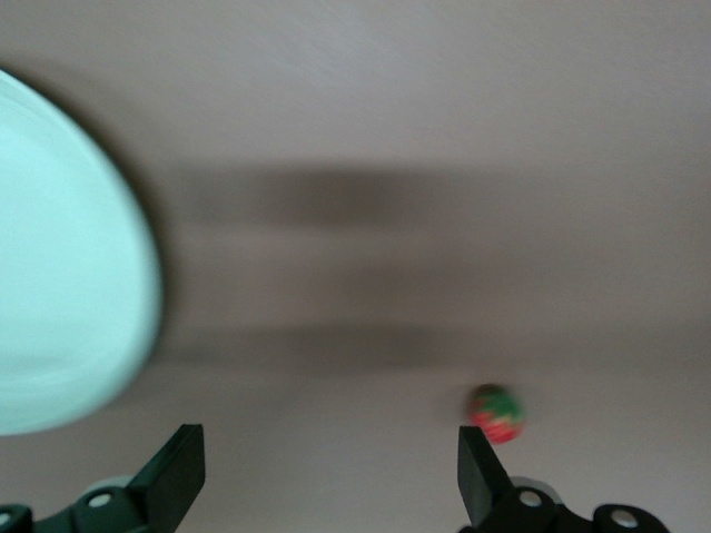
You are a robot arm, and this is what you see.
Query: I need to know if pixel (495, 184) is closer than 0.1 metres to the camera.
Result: No
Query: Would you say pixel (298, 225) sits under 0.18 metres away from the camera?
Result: No
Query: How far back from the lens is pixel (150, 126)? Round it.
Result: 0.21 metres
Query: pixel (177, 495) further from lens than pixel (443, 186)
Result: No
